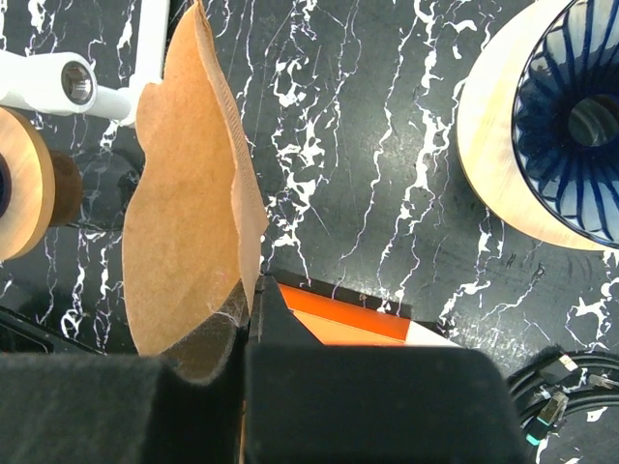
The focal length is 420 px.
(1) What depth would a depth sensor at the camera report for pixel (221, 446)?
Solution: 0.059 meters
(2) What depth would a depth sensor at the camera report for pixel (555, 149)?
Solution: 0.195 meters
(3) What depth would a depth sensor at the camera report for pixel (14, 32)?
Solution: 0.454 meters
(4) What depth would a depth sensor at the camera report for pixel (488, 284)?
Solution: 0.348 meters
